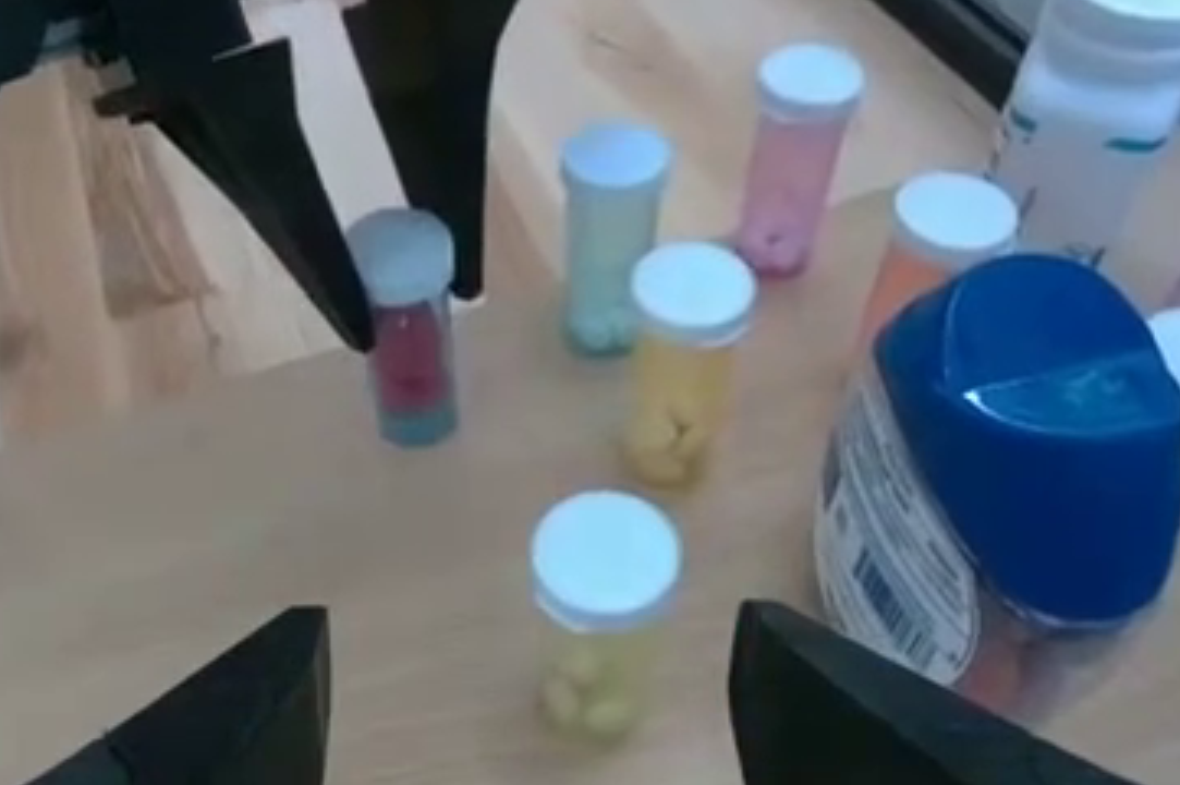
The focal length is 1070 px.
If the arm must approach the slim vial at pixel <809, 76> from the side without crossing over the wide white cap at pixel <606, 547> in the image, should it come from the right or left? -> Right.
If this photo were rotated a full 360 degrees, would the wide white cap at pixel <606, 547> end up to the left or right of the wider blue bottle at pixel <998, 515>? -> Left.
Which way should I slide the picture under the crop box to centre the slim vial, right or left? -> Left.
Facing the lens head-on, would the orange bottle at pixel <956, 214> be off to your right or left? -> Left.
